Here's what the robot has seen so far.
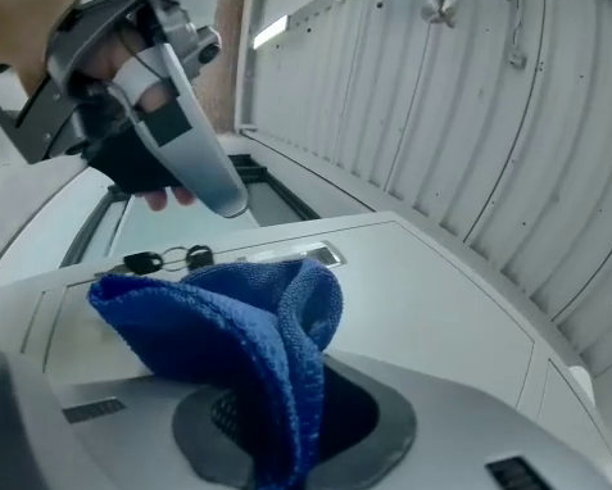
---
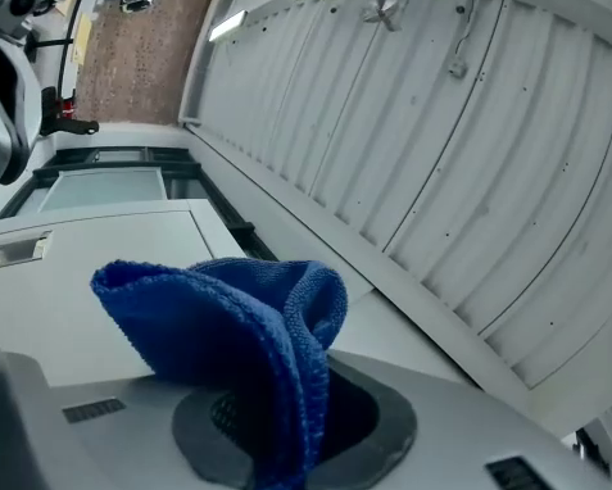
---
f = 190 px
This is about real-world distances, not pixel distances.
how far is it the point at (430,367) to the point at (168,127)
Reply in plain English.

roughly 500.1 cm

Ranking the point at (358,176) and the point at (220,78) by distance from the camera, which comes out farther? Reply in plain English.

The point at (220,78) sits farther back.

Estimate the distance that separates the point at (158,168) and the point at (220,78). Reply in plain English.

roughly 191.8 cm

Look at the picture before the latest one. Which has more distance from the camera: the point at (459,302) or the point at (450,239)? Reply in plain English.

My answer is the point at (450,239).

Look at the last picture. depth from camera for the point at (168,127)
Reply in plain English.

305.4 cm or so.

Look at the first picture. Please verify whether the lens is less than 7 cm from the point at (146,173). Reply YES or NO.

NO

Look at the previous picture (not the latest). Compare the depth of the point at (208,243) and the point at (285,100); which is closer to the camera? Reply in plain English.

the point at (208,243)

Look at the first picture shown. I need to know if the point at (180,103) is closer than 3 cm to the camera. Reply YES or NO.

NO

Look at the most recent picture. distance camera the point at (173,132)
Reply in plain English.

It's roughly 285.0 cm from the lens.

